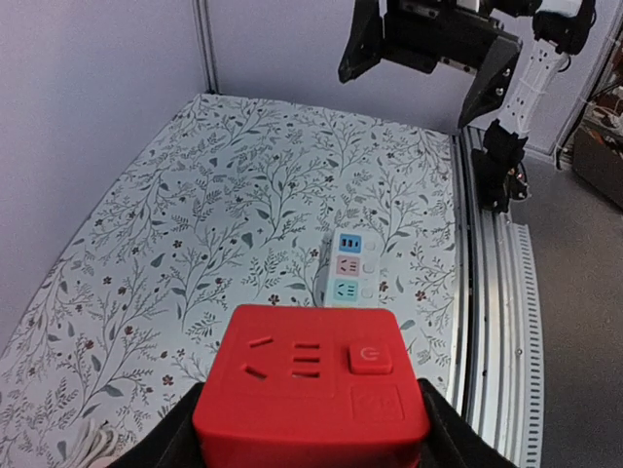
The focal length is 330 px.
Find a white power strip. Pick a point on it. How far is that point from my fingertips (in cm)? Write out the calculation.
Where the fingertips would meet: pixel (309, 401), depth ~ 9.3 cm
White power strip: pixel (355, 249), depth ~ 51.2 cm
Ahead = object depth - fingertip depth = 51.2 - 9.3 = 41.9 cm
Right of the fingertips ~ 7.3 cm
Down from the fingertips ~ -2.2 cm
Straight-line distance = sqrt(ahead**2 + right**2 + down**2) = sqrt(41.9**2 + 7.3**2 + (-2.2)**2) = 42.6 cm
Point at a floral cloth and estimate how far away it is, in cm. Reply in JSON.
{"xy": [221, 218], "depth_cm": 58.2}
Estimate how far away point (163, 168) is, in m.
0.67
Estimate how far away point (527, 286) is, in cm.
50.3
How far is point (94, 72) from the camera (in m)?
0.49
